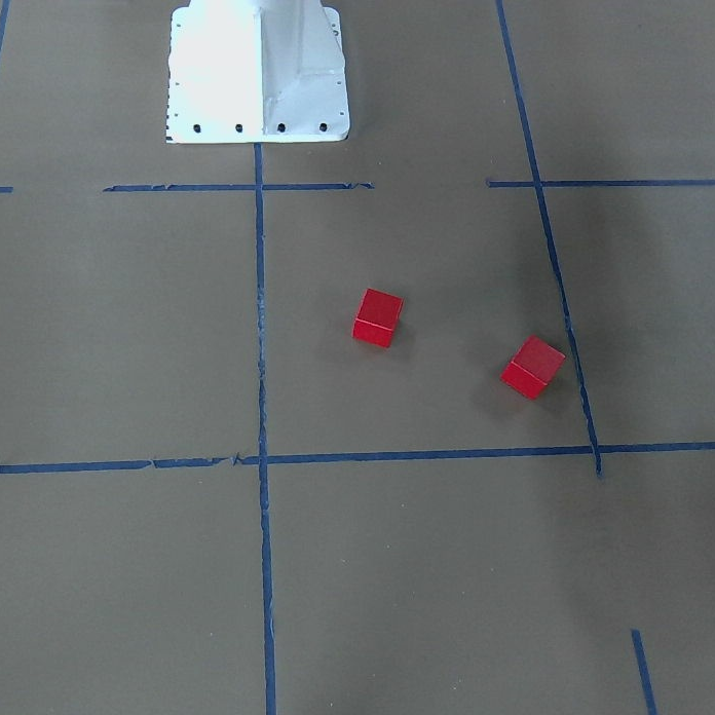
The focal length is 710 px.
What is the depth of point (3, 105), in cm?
103.7
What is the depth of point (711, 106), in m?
1.10
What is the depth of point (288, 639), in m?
0.75
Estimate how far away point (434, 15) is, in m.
1.15
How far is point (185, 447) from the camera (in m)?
0.84
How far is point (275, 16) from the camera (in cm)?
92.1
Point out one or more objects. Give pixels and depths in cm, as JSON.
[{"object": "red block", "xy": [377, 318], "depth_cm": 86.2}, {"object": "white central pedestal column", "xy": [239, 70], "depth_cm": 100.2}]
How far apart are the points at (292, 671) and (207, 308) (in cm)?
44.8
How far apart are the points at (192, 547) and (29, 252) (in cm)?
45.3
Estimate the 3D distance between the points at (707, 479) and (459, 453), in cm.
29.8
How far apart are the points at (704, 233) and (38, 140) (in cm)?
95.6
